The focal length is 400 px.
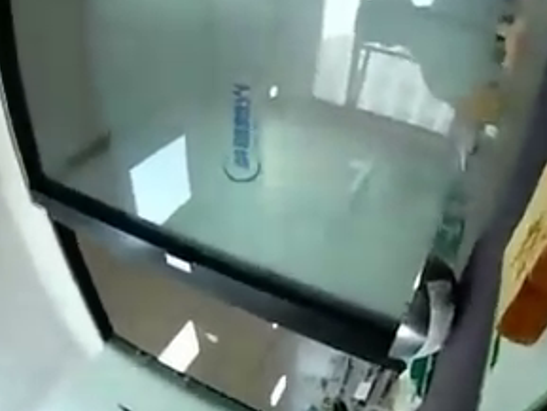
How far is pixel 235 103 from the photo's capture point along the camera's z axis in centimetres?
71.2

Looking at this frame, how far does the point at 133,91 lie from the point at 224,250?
0.43 m

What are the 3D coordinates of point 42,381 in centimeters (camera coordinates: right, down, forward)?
(-88.1, 62.3, 121.0)

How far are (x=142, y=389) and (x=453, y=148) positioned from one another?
119.3 cm

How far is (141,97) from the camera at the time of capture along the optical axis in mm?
809

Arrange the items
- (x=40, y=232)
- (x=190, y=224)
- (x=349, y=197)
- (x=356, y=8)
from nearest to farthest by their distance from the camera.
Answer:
(x=356, y=8) → (x=349, y=197) → (x=190, y=224) → (x=40, y=232)

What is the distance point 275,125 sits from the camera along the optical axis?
701 mm

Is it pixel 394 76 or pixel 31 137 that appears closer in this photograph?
pixel 394 76

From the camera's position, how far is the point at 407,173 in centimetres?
63.1

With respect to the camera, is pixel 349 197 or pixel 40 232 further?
pixel 40 232

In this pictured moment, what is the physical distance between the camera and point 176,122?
2.627 feet

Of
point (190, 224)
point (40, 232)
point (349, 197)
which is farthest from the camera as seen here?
point (40, 232)

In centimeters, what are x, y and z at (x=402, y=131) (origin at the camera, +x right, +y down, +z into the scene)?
(19.8, -11.9, 59.6)

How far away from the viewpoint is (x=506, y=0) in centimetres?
41.7

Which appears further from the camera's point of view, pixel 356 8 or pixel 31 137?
pixel 31 137

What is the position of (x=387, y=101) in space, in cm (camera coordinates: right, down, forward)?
(17.0, -16.2, 58.2)

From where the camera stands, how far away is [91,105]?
2.937ft

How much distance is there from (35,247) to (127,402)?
2.038 feet

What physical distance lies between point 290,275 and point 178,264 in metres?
0.29

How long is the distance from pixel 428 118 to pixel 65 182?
1059 millimetres

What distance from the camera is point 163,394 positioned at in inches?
46.81

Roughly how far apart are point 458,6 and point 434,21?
0.141 ft

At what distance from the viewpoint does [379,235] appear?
72.3cm
